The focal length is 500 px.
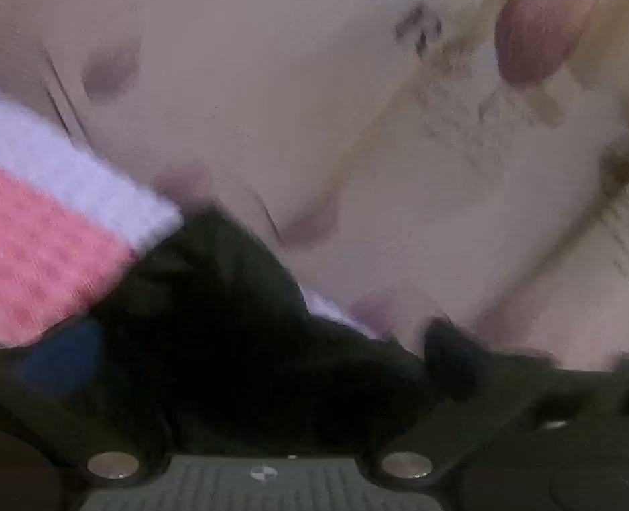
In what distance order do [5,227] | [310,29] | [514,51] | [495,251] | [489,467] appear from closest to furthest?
[489,467] → [5,227] → [514,51] → [310,29] → [495,251]

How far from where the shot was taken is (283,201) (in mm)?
498

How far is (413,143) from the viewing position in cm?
43.1

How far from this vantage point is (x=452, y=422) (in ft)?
0.247

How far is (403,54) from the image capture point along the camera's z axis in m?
0.435

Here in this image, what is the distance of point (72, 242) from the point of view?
35.6 centimetres

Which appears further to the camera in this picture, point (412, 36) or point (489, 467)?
point (412, 36)

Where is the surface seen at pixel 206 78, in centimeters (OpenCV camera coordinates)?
(-10.3, -17.0, 45.0)

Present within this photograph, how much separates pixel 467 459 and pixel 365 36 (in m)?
0.430

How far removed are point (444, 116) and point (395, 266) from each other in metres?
0.171

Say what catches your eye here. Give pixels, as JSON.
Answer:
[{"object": "black garment", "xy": [242, 324]}]

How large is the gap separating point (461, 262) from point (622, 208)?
0.616 ft

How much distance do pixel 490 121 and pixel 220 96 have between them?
25.5 cm

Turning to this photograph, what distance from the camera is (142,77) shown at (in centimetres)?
44.9

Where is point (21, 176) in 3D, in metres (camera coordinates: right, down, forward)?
(-0.247, -0.062, 0.364)

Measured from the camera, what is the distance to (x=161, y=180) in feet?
1.638

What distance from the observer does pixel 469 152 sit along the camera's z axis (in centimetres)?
43.6

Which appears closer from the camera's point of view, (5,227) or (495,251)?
(5,227)
